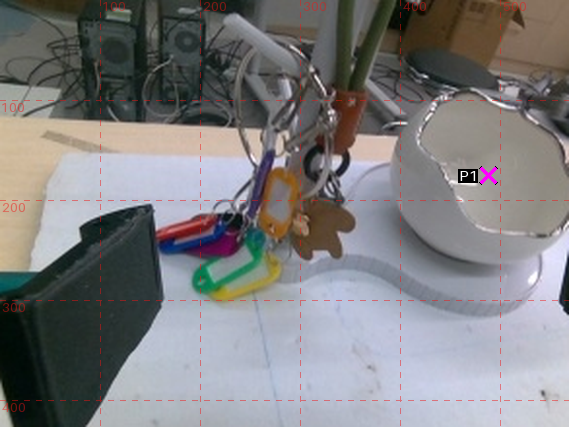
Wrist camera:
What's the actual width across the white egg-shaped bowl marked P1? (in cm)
About 12.8 cm, judging by the image.
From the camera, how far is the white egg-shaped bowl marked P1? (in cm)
About 36.5 cm.
